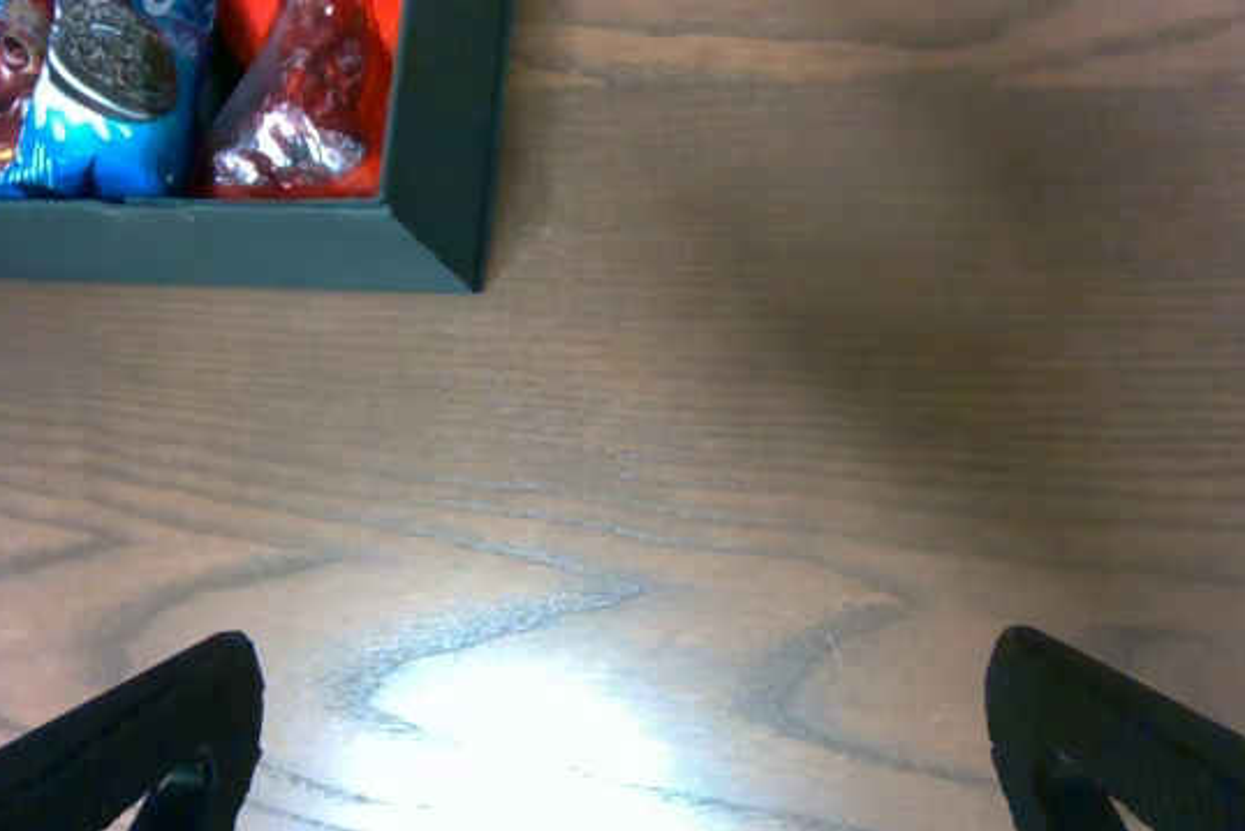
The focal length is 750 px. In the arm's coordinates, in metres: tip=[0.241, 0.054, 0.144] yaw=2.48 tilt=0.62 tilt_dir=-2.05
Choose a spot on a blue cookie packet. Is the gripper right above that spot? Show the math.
Blue cookie packet: pixel (107, 119)
Where the gripper would land: (674, 603)
Error right in the image ≈ -0.160 m
Error up in the image ≈ 0.139 m
Image right, in the arm's axes = (cos(yaw), sin(yaw)) = (cos(2.48), sin(2.48)) = (-0.789, 0.614)
Image up, in the arm's axes = (-sin(yaw), cos(yaw)) = (-0.614, -0.789)
Move = error right × image right + error up × image up = -0.160 × (-0.789, 0.614) + 0.139 × (-0.614, -0.789) = (0.041, -0.208) m
New position = tip + move = (0.241, 0.054) + (0.041, -0.208) = (0.282, -0.154) m
Distance to move = √(0.041² + (-0.208)²) = 0.212 m
Lined up (within 0.02 m)? 0.212 ≥ 0.02, so no
